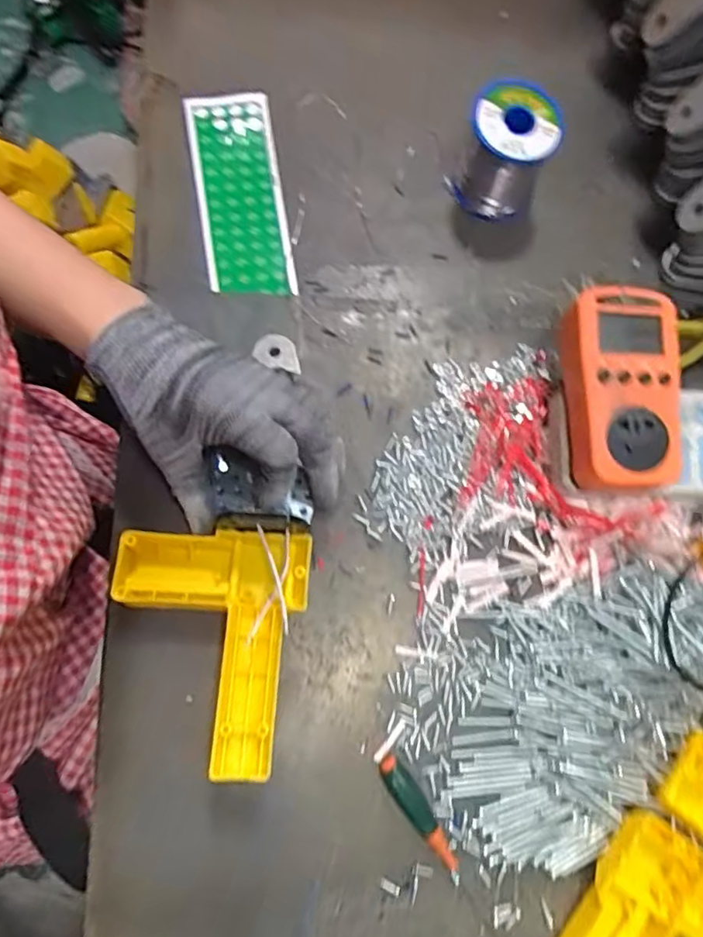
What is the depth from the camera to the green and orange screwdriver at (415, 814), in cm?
36.9
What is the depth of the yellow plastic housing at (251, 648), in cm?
36.3
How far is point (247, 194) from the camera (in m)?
0.444
